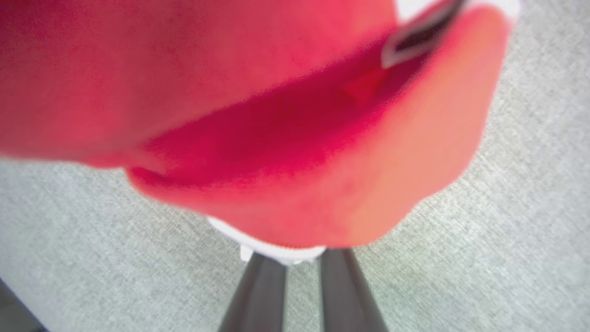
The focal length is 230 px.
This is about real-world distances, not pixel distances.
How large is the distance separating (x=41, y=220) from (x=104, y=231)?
38mm

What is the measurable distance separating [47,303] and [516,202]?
9.71 inches

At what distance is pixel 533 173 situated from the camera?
0.320 feet

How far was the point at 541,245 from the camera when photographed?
0.098 metres

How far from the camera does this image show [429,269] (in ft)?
0.327

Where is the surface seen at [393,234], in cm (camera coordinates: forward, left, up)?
(10.0, -4.4, -3.0)

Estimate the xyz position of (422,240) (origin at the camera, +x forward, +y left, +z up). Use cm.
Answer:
(9.9, -5.7, -3.3)

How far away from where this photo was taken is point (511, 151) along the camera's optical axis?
0.097 meters

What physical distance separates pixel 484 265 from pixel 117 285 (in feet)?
0.572

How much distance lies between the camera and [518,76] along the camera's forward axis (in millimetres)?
97

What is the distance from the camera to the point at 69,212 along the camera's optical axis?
10.8 centimetres

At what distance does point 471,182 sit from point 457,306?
5.7cm

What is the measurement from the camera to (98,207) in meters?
0.106

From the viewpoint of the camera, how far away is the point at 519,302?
99 millimetres

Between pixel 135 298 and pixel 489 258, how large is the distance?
0.553ft

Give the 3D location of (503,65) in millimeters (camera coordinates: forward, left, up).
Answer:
(97, -93, 45)

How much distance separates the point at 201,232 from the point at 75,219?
6.5 centimetres

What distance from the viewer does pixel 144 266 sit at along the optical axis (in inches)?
4.25
